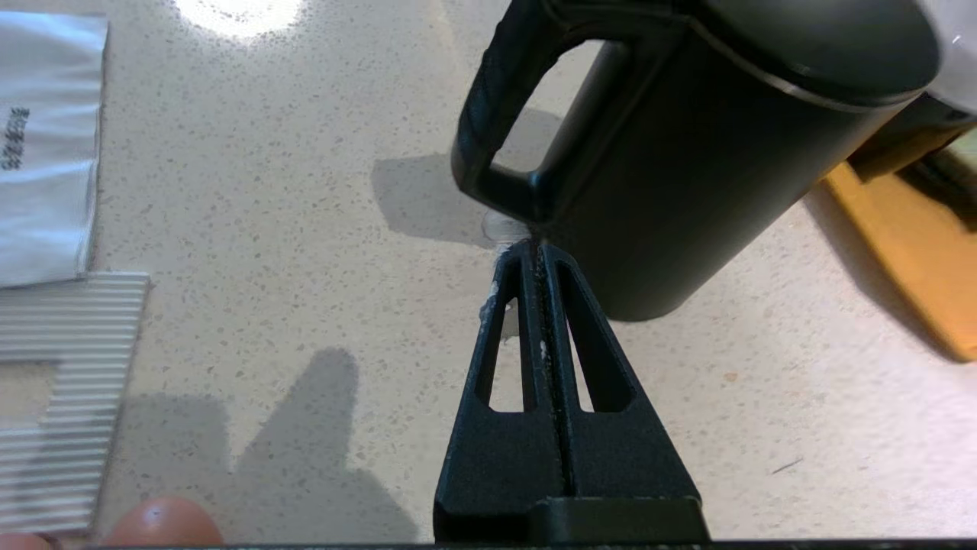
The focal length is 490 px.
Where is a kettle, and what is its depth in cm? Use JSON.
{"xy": [741, 88], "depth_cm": 16.9}
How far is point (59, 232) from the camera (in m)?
0.26
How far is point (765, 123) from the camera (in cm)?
17.5
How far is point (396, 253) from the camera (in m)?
0.30
